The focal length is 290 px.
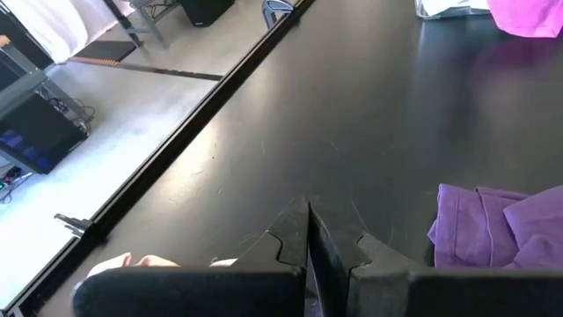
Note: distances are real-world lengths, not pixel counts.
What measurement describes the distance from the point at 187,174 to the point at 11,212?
2525 millimetres

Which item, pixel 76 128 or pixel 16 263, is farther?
pixel 76 128

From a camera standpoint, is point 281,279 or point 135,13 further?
point 135,13

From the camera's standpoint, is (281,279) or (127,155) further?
(127,155)

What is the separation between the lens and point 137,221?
0.412 metres

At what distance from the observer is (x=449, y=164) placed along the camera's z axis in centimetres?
31.2

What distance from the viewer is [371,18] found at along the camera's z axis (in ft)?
1.834

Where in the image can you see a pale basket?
[449, 11]

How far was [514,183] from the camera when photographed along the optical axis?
10.88 inches

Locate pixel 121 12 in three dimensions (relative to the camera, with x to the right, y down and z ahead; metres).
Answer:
(-1.990, -1.824, 3.465)

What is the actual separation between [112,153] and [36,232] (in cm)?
69.0

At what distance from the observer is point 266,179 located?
1.257 ft

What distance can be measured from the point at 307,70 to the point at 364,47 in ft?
0.356

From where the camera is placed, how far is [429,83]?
1.310 ft

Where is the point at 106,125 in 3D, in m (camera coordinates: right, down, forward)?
(-1.563, -0.316, 2.499)

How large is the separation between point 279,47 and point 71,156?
247.4cm

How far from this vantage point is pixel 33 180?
2285mm

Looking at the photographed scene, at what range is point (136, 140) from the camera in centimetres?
217.4
